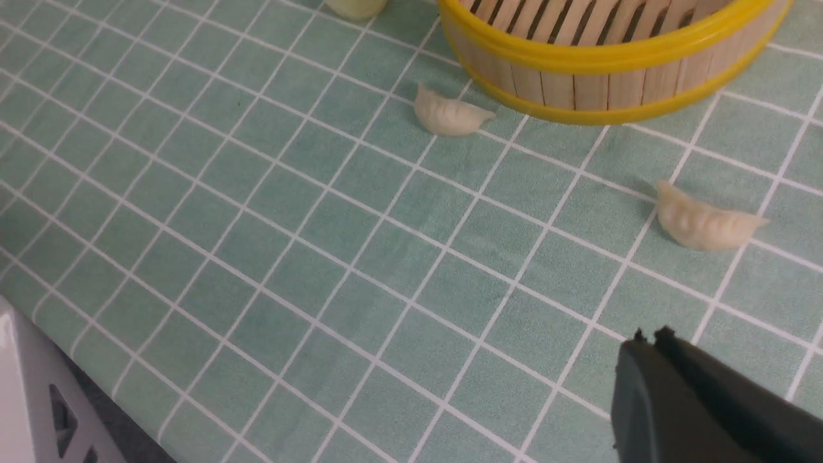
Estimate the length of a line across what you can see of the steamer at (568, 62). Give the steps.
Real size ≈ 17.3 cm
Endpoints: (461, 62), (751, 62)
Size in pixels = 751 − 461 = 290 px
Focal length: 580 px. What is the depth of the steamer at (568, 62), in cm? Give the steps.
Distance = focal length × real size ÷ size in pixels = 580 × 17.3 ÷ 290 = 34.6 cm
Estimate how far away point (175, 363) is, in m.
0.388
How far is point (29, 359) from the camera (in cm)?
44.4
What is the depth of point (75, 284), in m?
0.436
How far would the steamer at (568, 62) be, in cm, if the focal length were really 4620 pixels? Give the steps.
Distance = focal length × real size ÷ size in pixels = 4620 × 17.3 ÷ 290 = 275.6 cm
